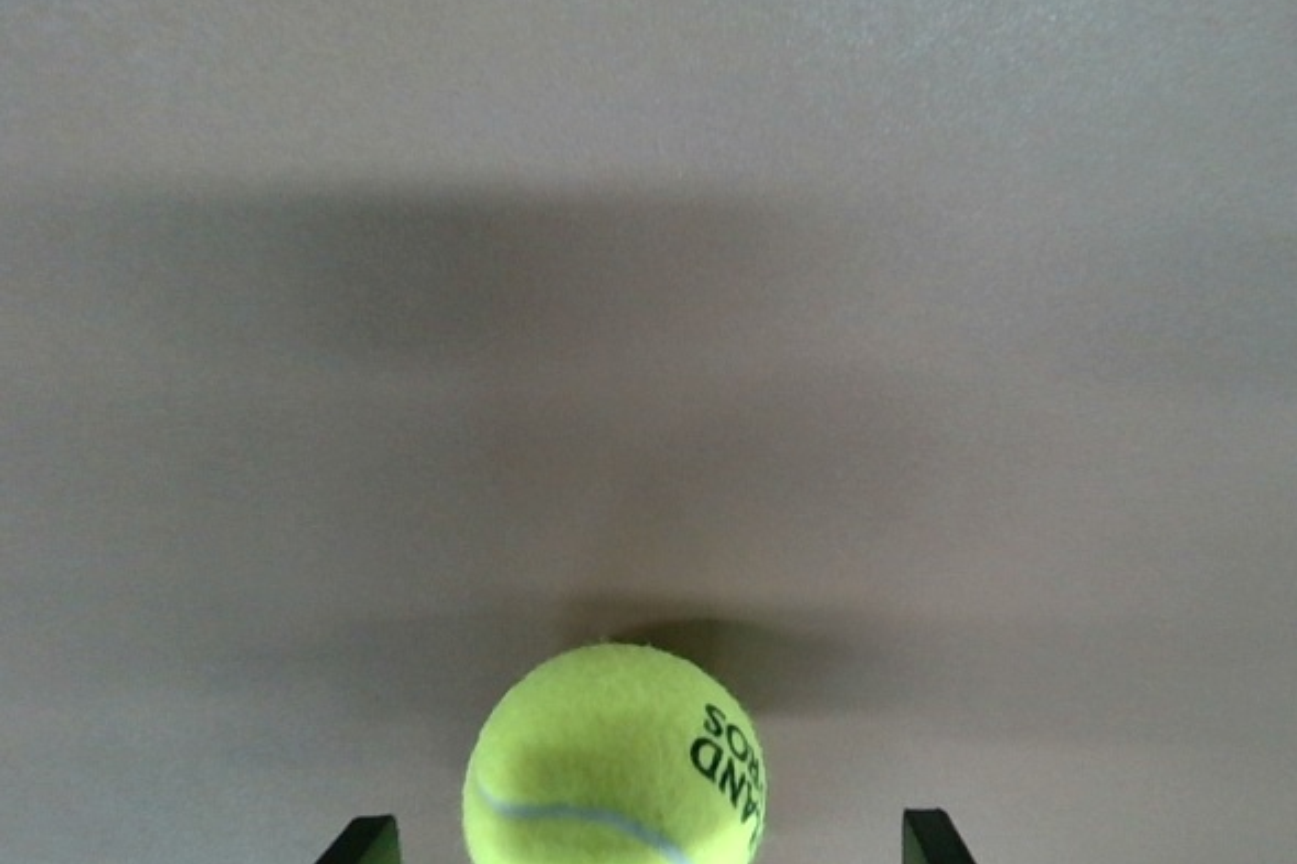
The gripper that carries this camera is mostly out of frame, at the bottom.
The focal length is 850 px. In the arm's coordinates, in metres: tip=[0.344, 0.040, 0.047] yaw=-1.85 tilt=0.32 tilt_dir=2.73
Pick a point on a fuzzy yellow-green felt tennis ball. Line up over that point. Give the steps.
Fuzzy yellow-green felt tennis ball: pixel (612, 803)
Where the gripper would land: (652, 827)
Error right in the picture ≈ -0.008 m
Error up in the picture ≈ 0.008 m
Picture right, in the arm's axes = (cos(yaw), sin(yaw)) = (cos(-1.85), sin(-1.85)) = (-0.276, -0.961)
Picture up, in the arm's axes = (-sin(yaw), cos(yaw)) = (0.961, -0.276)
Move = error right × picture right + error up × picture up = -0.008 × (-0.276, -0.961) + 0.008 × (0.961, -0.276) = (0.010, 0.005) m
New position = tip + move = (0.344, 0.040) + (0.010, 0.005) = (0.354, 0.045) m
Length of the move = √(0.010² + 0.005²) = 0.011 m
Already lined up (within 0.02 m)? 0.011 < 0.02, so yes
